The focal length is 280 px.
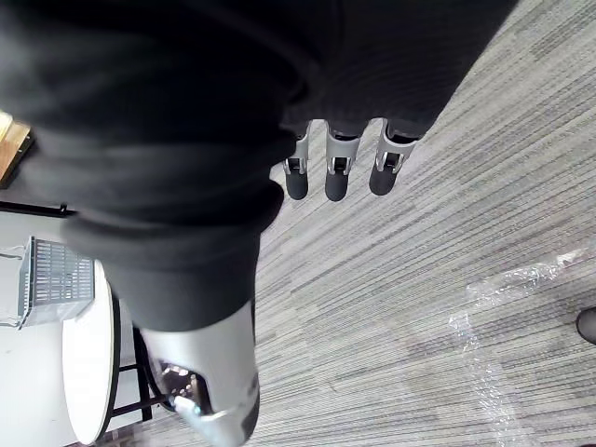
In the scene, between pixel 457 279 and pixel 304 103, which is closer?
pixel 304 103

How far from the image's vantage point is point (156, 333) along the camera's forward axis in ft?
0.238

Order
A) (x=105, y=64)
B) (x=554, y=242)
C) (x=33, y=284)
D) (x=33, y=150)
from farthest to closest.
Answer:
1. (x=33, y=150)
2. (x=33, y=284)
3. (x=554, y=242)
4. (x=105, y=64)

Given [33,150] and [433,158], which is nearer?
[433,158]

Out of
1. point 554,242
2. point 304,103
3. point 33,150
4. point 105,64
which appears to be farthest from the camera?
point 33,150

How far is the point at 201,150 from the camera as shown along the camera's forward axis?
0.174ft

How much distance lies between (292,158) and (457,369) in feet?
2.125

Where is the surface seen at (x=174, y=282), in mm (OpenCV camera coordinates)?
(-27, 11, 66)

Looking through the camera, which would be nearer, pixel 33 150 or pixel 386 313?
pixel 386 313

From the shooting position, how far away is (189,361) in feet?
0.245

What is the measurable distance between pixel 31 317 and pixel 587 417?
1.427 metres

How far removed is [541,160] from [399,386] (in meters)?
0.563

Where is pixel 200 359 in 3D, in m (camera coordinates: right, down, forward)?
(-0.024, 0.033, 0.075)

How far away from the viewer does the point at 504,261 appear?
0.552 metres

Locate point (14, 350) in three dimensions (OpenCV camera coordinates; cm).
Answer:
(-111.0, 46.7, 110.9)

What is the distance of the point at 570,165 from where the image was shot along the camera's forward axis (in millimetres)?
494

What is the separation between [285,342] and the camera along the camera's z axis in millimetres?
904

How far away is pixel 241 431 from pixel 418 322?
0.653 meters

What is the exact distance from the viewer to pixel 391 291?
2.286 feet

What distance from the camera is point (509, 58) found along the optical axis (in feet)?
1.845

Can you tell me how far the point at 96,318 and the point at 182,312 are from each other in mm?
1113

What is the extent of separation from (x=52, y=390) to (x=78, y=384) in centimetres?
24.3

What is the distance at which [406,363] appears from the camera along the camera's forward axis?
0.661m
